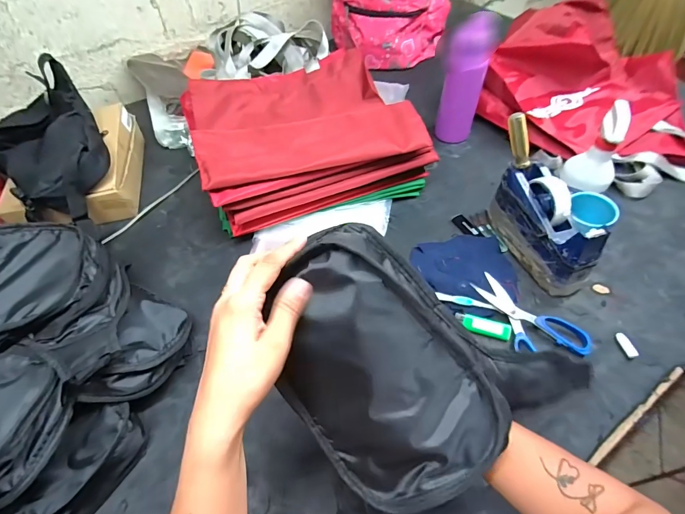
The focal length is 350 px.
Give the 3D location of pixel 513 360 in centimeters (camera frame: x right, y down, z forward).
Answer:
(16.5, 10.0, 33.6)

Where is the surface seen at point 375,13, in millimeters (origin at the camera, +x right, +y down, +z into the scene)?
(85, -628, 941)

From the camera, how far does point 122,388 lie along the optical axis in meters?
0.421

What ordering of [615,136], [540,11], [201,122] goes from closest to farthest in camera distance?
[615,136]
[201,122]
[540,11]

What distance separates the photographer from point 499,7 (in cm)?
142.4

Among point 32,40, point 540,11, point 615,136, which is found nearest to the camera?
point 615,136

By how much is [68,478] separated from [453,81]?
0.890 m

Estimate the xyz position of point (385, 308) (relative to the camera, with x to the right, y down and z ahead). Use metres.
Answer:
(0.033, 0.041, 0.273)

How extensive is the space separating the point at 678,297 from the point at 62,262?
892 millimetres

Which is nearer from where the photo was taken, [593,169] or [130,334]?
[130,334]

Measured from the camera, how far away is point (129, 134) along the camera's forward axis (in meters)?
0.758

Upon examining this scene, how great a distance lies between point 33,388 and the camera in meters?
0.393

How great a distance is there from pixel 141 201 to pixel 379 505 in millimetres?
699

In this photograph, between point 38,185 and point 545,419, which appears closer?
point 545,419

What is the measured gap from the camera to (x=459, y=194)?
27.95 inches

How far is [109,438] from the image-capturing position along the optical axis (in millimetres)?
401

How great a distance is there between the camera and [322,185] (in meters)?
0.631

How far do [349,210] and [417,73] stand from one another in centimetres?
58.3

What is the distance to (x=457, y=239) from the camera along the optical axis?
0.624 metres

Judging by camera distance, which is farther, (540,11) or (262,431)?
(540,11)

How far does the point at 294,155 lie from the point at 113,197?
0.349 metres

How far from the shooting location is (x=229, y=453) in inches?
9.32

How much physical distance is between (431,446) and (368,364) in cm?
8.0
